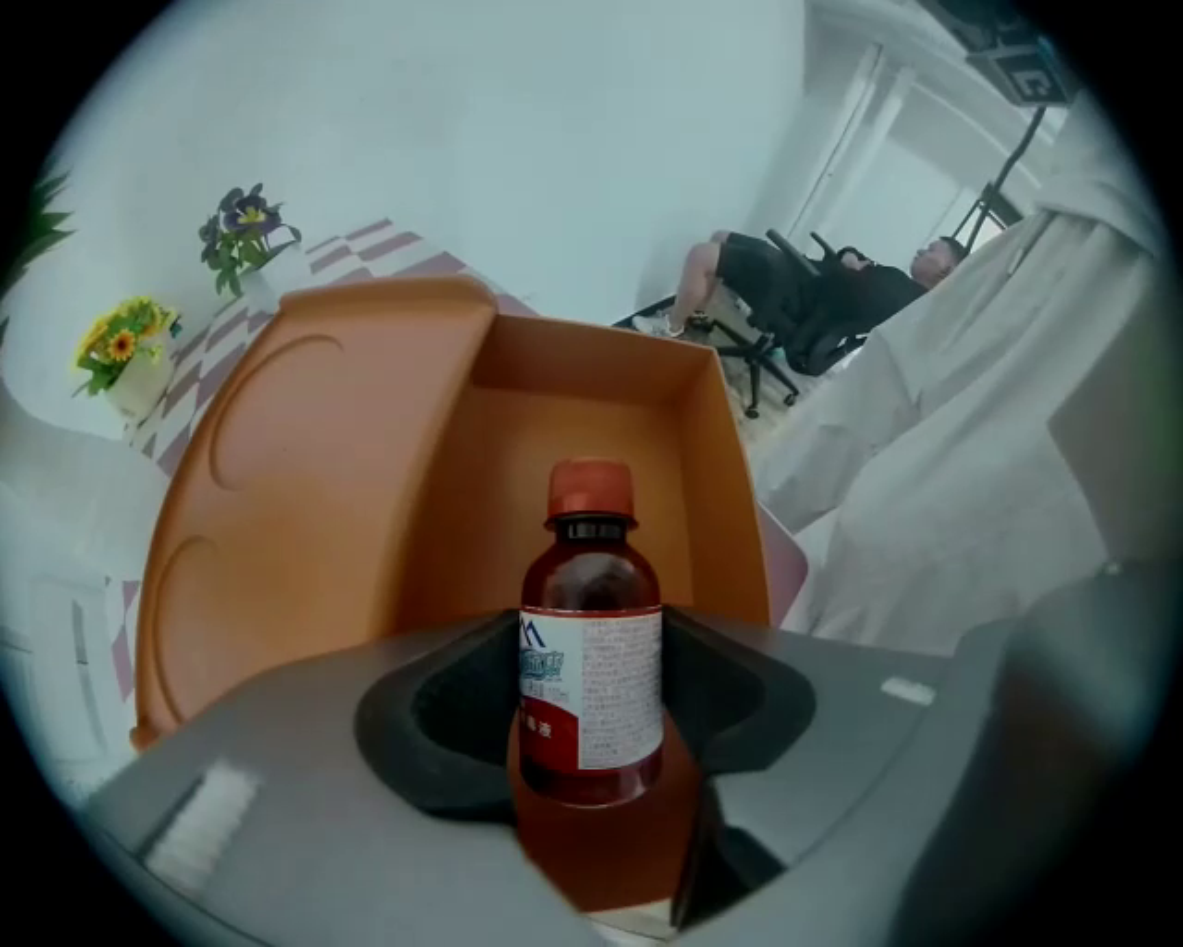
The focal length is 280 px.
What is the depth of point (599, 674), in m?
0.072
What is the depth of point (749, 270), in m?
0.734
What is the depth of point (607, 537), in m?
0.094
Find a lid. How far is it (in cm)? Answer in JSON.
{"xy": [585, 485], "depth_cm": 9.4}
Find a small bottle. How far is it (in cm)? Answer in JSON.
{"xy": [588, 622], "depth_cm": 7.5}
